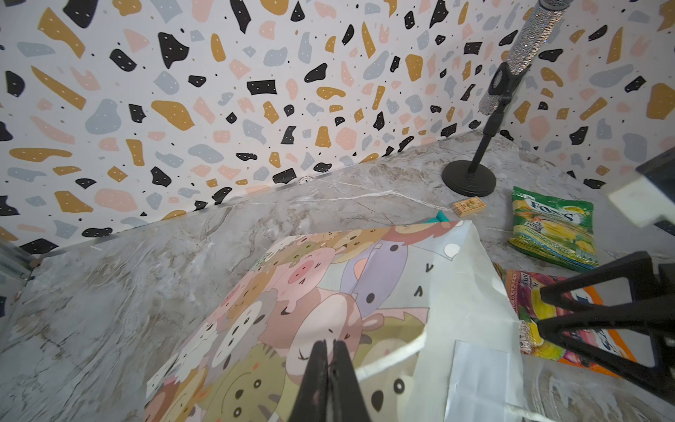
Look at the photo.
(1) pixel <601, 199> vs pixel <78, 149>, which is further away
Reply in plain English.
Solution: That would be pixel <601, 199>.
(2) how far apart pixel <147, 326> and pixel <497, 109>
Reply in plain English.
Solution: Around 69.3 cm.
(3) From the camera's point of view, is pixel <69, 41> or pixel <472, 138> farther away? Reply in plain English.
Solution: It's pixel <472, 138>.
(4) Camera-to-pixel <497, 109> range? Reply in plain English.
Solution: Somewhere near 44.2 cm.
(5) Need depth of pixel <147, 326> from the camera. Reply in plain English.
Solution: 36.3 cm, roughly.
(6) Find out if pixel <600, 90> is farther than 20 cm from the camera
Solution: Yes.
